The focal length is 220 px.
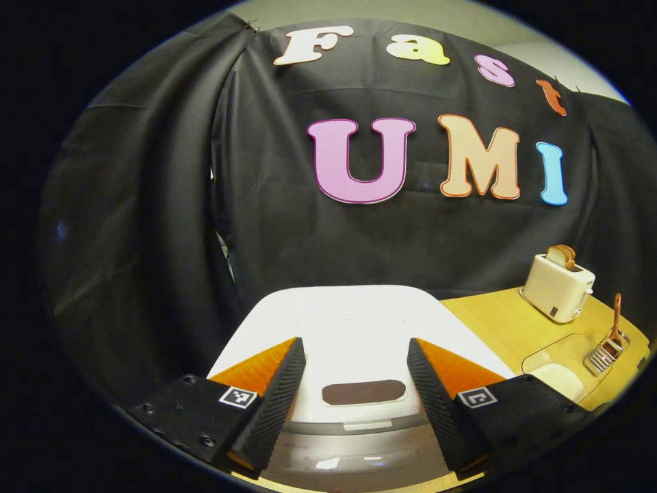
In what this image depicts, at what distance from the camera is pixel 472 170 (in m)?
0.50

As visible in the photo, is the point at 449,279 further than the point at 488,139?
Yes

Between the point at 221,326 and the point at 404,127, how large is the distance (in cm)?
81.5

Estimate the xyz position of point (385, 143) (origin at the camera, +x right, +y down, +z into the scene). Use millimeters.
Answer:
(148, -323, 525)

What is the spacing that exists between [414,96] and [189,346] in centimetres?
98.7

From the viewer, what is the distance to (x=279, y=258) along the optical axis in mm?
609

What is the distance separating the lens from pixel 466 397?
54 mm

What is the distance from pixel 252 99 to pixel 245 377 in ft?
2.39

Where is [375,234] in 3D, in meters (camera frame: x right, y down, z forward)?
(0.135, -0.040, 0.623)

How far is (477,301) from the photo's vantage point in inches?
20.25

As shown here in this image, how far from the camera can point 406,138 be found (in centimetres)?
50.6

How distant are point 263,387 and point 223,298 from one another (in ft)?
1.85

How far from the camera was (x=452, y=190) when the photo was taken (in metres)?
0.54

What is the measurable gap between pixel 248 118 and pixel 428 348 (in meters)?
0.69

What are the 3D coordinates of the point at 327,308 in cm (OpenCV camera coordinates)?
(-0.3, 9.0, 27.0)

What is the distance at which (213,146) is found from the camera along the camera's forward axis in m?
0.49

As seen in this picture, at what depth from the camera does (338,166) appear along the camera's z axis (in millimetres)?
576

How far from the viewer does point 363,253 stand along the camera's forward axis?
0.64m

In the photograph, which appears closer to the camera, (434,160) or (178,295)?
(178,295)

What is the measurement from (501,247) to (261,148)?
0.84 m

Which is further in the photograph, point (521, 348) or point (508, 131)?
point (508, 131)
